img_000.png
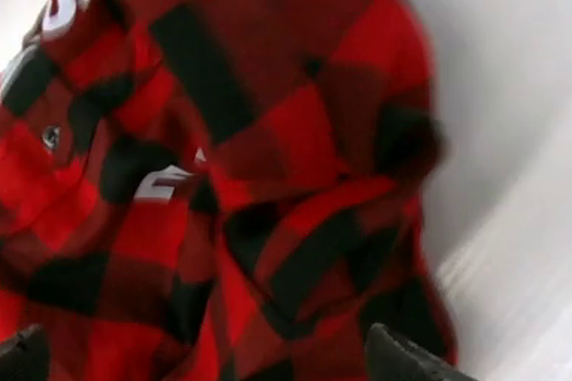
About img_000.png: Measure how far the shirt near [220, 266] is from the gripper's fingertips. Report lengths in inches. roughly 3.5 inches
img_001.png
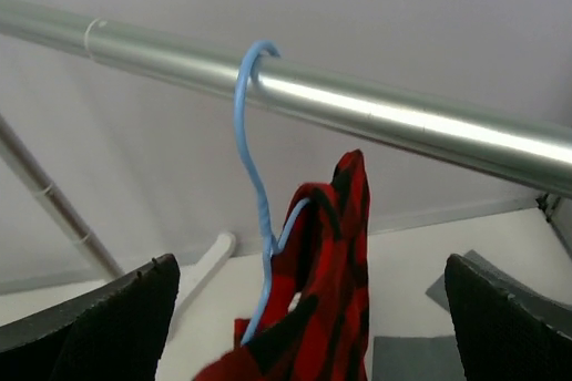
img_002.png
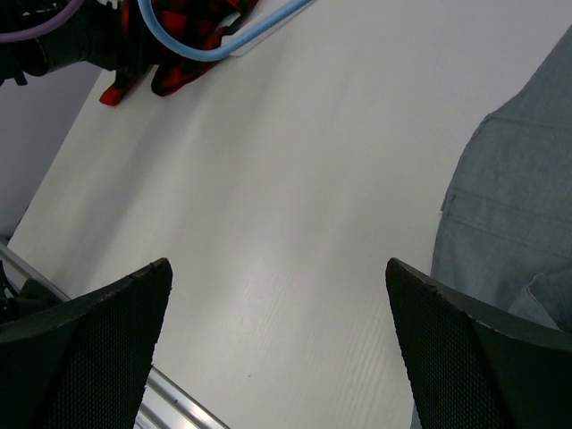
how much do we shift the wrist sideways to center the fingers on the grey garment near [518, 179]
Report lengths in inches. right: 8.9 inches
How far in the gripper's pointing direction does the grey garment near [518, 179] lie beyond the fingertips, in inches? roughly 6.2 inches
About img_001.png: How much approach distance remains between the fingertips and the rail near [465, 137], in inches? roughly 0.8 inches
